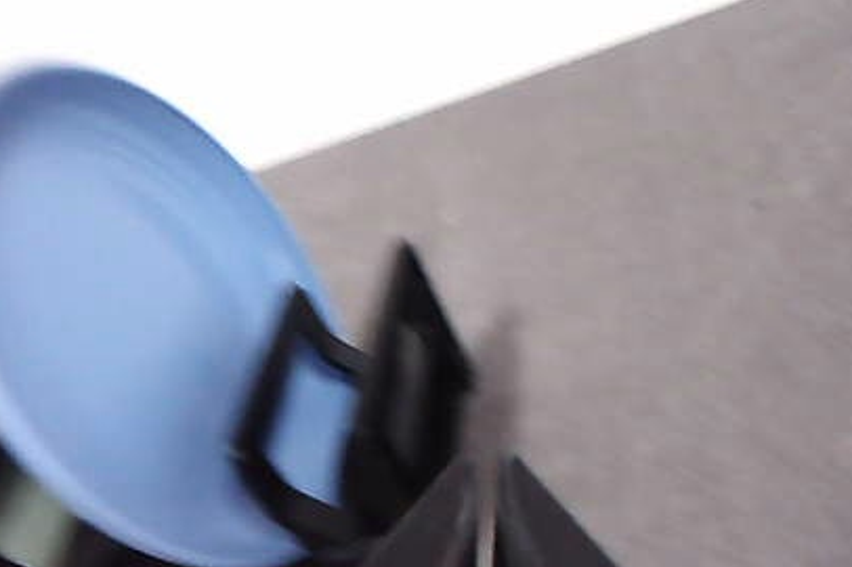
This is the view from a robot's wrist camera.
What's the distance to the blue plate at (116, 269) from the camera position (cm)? Seen from the camera, the blue plate at (116, 269) lies at a depth of 36.6 cm.
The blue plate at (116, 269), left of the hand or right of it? To center on the blue plate at (116, 269), the arm must translate left.
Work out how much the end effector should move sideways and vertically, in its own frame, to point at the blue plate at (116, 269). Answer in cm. Aligning the claw with the blue plate at (116, 269) in the tool frame takes 14.1 cm left and 6.3 cm down.
